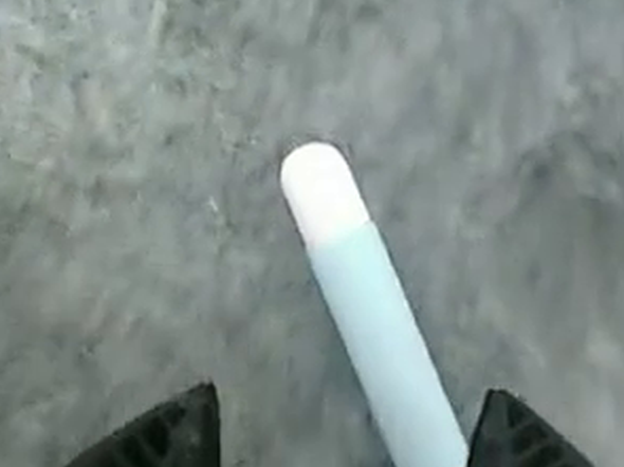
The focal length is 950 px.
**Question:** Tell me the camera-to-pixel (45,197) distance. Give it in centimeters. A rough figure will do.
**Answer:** Around 15 centimeters.

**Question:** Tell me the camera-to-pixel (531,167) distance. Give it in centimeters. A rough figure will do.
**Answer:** Around 17 centimeters.

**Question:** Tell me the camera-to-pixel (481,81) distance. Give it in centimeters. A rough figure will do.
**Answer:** Around 17 centimeters.

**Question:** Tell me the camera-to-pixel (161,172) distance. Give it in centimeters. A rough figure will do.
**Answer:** Around 15 centimeters.

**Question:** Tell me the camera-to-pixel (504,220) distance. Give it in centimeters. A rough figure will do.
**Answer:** Around 17 centimeters.

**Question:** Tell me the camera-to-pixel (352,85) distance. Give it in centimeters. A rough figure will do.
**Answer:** Around 16 centimeters.

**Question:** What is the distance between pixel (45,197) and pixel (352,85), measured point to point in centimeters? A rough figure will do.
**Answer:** Around 5 centimeters.

